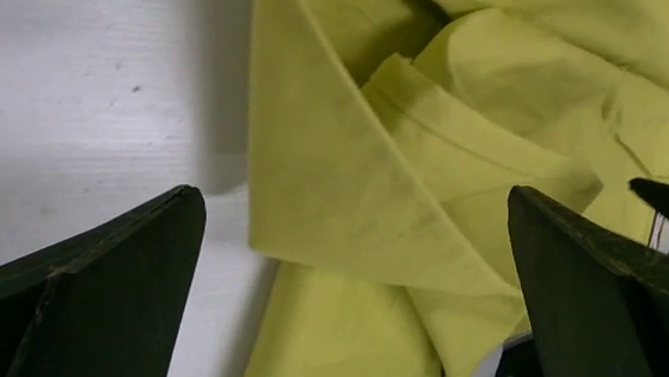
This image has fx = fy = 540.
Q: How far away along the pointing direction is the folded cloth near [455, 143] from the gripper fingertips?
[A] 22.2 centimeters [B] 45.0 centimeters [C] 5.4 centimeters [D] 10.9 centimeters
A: C
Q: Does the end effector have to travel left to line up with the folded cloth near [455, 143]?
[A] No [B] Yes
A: A
